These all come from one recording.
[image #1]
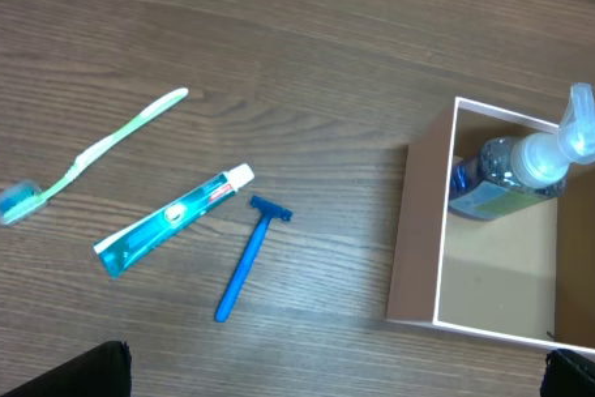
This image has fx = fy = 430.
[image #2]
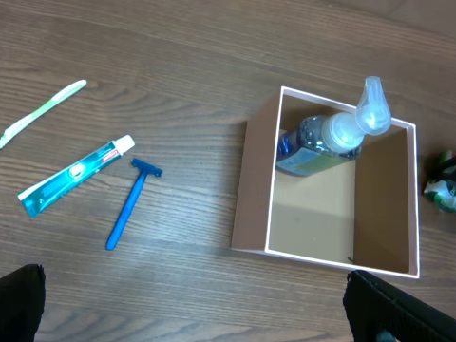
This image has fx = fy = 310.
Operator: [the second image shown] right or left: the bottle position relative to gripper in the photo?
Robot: right
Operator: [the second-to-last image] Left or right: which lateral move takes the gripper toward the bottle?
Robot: right
